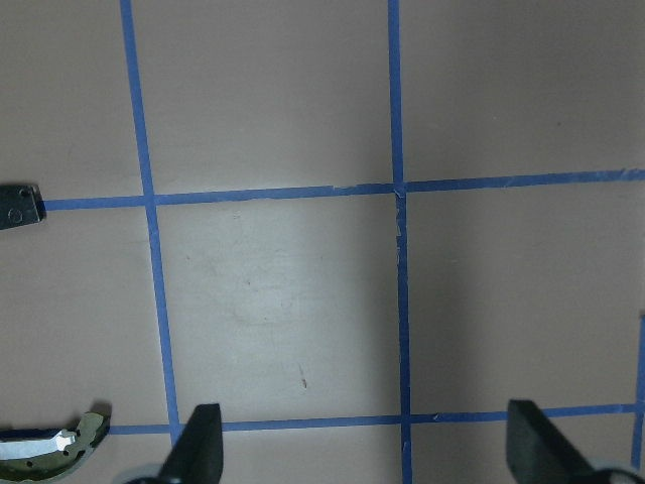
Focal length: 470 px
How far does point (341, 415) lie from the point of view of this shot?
0.486m.
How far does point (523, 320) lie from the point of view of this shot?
0.465m.
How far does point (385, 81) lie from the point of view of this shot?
0.427m.
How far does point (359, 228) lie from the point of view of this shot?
0.451m.
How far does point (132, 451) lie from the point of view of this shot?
0.496m.
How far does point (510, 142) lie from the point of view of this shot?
0.435m.
